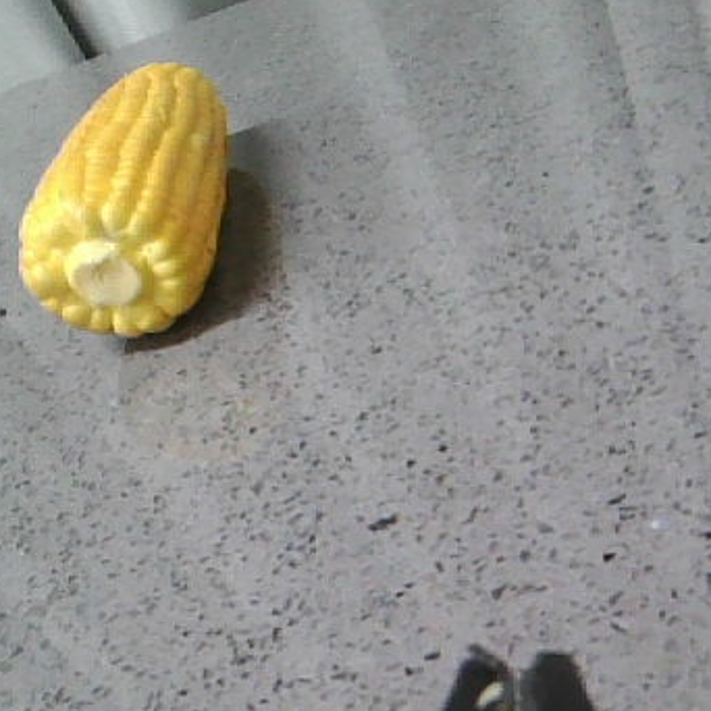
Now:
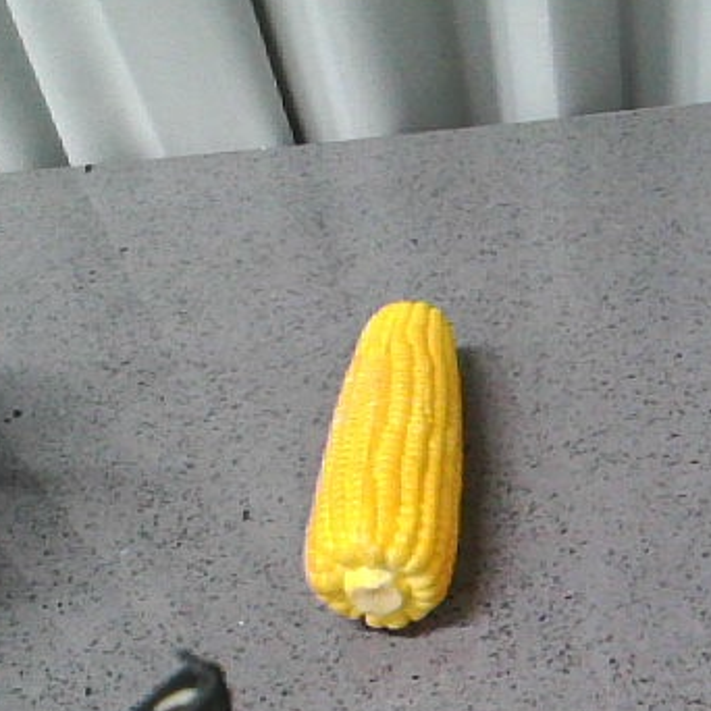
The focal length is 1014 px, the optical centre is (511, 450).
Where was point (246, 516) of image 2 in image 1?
[3, 313]
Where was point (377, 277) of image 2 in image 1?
hidden
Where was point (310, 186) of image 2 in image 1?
[98, 79]
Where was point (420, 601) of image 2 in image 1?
[166, 279]
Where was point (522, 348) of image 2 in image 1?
[310, 110]
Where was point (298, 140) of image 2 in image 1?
[89, 56]
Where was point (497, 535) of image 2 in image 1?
[279, 242]
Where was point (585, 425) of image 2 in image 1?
[376, 138]
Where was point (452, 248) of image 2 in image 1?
[239, 71]
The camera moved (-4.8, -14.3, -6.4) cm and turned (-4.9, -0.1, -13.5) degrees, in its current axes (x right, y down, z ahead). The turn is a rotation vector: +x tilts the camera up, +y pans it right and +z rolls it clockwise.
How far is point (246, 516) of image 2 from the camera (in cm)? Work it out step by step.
Match in image 1: (3, 313)
Lens distortion: small
Without the rotation = (3, 313) rotated by (4.9, 0.1, 13.5) degrees = (52, 107)
Shift in y = 107 − 516 = -409 px
Pixels from centre = 107 − 450 = -343 px
Depth = (focal length × move down − pixels from centre × move ahead) ÷ shift = (1014 × (-14.3) − (-343) × (-6.4)) ÷ (-409) = (-14500.2 − 2195.2) ÷ (-409) = -16695.4 ÷ (-409) = 40.8 cm
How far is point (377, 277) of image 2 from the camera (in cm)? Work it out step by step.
Match in image 1: hidden, so can't triangulate
Depth by eye ≈ 52.9 cm
